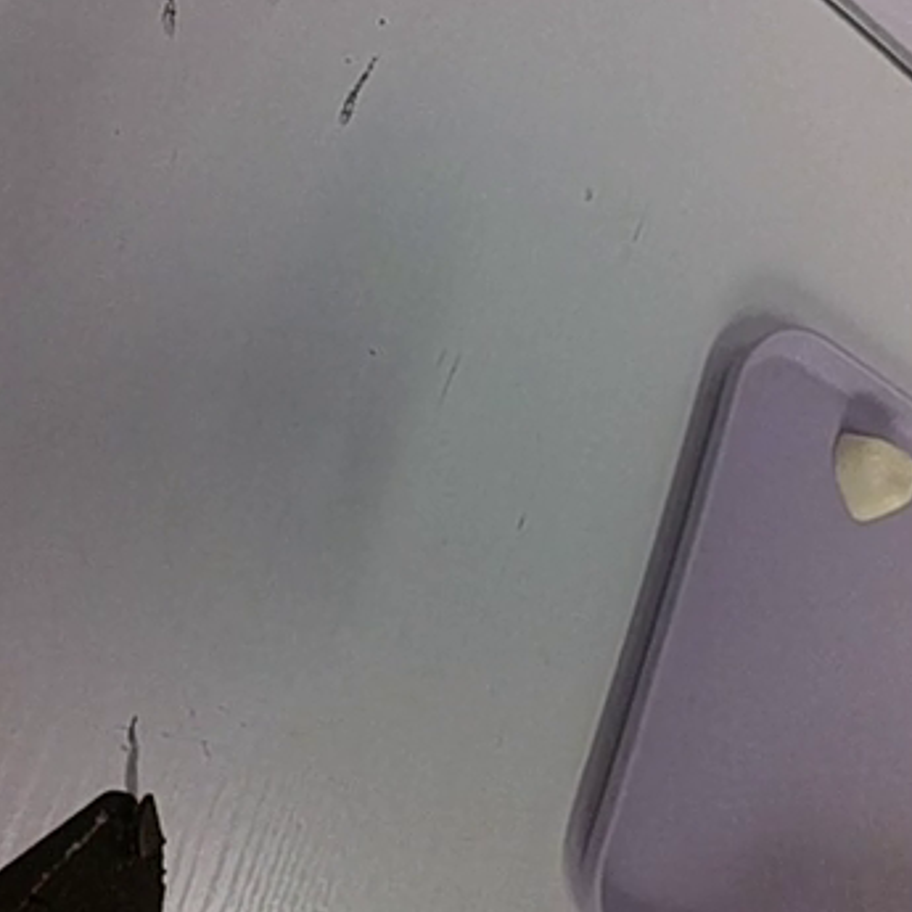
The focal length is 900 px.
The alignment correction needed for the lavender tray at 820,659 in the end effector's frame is 0.097m to the right and 0.123m down.
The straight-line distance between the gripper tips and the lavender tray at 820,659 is 0.228m.
